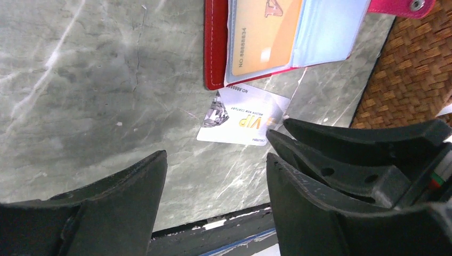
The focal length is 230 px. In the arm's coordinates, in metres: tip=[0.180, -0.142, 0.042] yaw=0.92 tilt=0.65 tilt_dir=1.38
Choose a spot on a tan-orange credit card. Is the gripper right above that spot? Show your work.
Tan-orange credit card: pixel (266, 24)
Spot straight below the gripper: (190, 129)
Error right in the picture ≈ 0.051 m
Error up in the picture ≈ 0.072 m
Picture right, in the arm's axes = (cos(yaw), sin(yaw)) = (cos(0.92), sin(0.92)) = (0.606, 0.796)
Picture up, in the arm's axes = (-sin(yaw), cos(yaw)) = (-0.796, 0.606)
Move = error right × picture right + error up × picture up = 0.051 × (0.606, 0.796) + 0.072 × (-0.796, 0.606) = (-0.026, 0.084) m
Goal = tip + move = (0.180, -0.142) + (-0.026, 0.084) = (0.154, -0.058) m
Length of the move = √((-0.026)² + 0.084²) = 0.088 m
Lined up (within 0.02 m)? 0.088 ≥ 0.02, so no
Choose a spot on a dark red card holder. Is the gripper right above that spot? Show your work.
Dark red card holder: pixel (217, 17)
Spot straight below the gripper: (190, 129)
Error right in the picture ≈ 0.018 m
Error up in the picture ≈ 0.078 m
Picture right, in the arm's axes = (cos(yaw), sin(yaw)) = (cos(0.92), sin(0.92)) = (0.606, 0.796)
Picture up, in the arm's axes = (-sin(yaw), cos(yaw)) = (-0.796, 0.606)
Move = error right × picture right + error up × picture up = 0.018 × (0.606, 0.796) + 0.078 × (-0.796, 0.606) = (-0.051, 0.062) m
Goal = tip + move = (0.180, -0.142) + (-0.051, 0.062) = (0.129, -0.080) m
Length of the move = √((-0.051)² + 0.062²) = 0.080 m
Lined up (within 0.02 m)? 0.080 ≥ 0.02, so no
